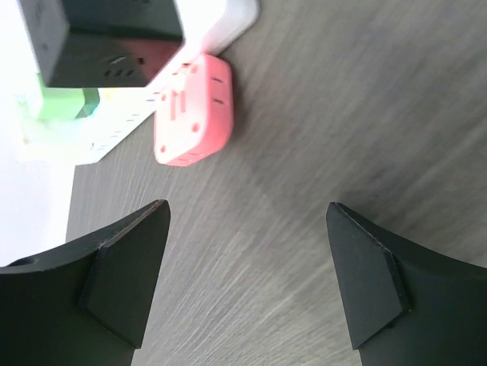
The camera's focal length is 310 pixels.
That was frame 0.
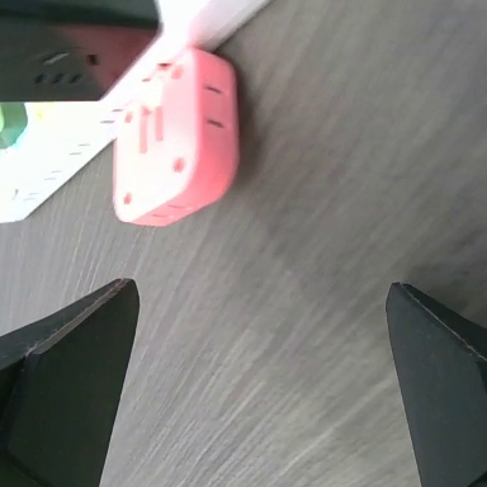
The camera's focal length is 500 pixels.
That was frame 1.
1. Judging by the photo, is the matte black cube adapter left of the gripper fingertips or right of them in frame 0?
left
